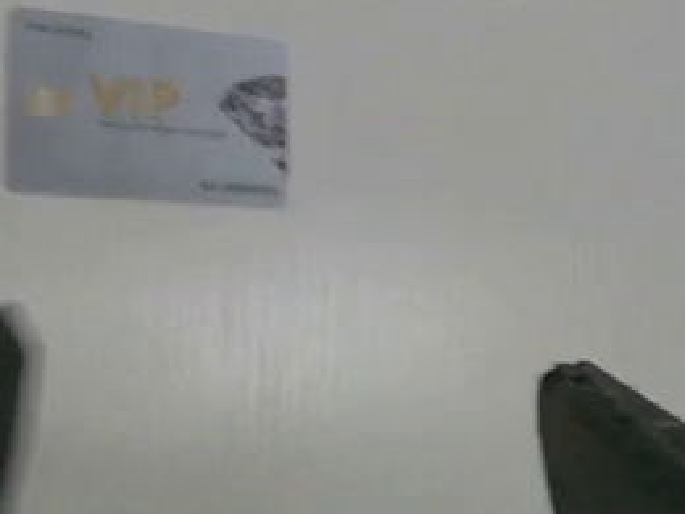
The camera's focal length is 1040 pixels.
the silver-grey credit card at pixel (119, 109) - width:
5.2 cm
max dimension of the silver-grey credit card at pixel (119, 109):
8.4 cm
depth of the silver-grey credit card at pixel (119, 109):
30.2 cm
